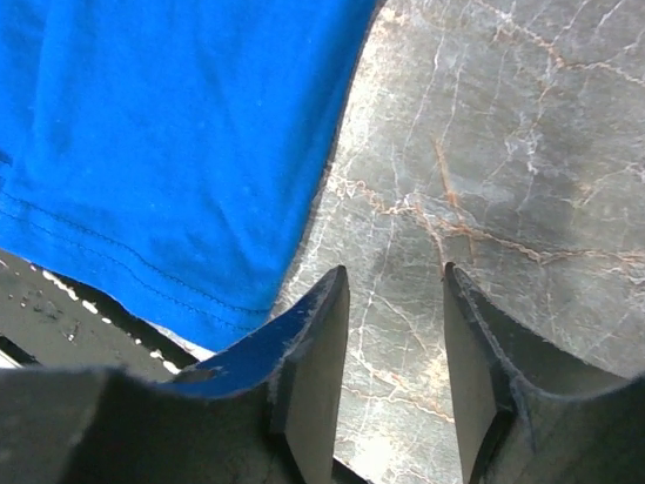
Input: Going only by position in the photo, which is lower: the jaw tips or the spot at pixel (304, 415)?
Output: the spot at pixel (304, 415)
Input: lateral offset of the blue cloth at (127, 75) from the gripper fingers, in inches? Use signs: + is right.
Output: -3.5
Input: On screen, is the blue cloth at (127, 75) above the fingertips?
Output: yes
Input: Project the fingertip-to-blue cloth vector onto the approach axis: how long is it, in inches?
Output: 2.4
